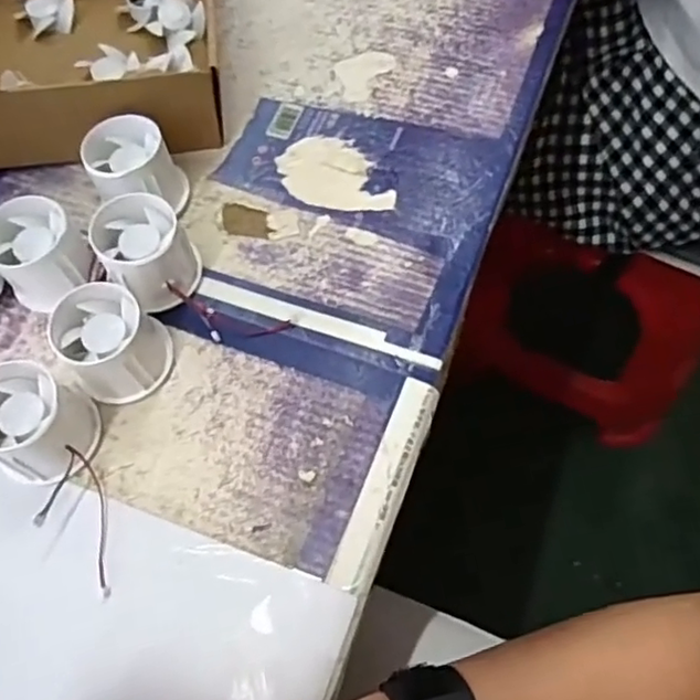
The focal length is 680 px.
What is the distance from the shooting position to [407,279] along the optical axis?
0.425 m

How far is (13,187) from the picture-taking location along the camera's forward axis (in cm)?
47.7

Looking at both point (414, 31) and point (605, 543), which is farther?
point (605, 543)

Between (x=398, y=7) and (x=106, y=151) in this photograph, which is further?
(x=398, y=7)

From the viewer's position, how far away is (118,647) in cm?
34.5

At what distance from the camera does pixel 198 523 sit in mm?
366

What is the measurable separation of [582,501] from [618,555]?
3.69 inches

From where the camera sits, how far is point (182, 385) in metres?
0.403

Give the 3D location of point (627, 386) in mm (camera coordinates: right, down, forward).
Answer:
(415, 55, 1016)

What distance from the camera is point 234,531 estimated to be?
1.192 feet

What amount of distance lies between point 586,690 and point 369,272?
0.255 metres

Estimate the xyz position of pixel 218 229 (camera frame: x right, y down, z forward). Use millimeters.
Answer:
(-87, -80, 449)

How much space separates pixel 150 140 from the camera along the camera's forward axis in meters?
0.439

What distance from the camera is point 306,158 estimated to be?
476 mm

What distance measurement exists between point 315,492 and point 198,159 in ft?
0.845

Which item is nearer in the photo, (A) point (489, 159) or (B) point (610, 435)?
(A) point (489, 159)

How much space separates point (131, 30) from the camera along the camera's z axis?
519 mm

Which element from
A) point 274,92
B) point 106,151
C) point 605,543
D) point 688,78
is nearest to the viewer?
point 106,151

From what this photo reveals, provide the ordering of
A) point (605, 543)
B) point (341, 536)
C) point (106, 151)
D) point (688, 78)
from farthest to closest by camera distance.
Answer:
point (605, 543)
point (688, 78)
point (106, 151)
point (341, 536)

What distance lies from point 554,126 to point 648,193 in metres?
0.110

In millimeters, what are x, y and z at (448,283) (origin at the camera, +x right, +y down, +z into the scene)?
(61, -41, 422)

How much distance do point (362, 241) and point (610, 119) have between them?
1.119 feet

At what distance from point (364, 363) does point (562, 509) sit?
0.751 metres
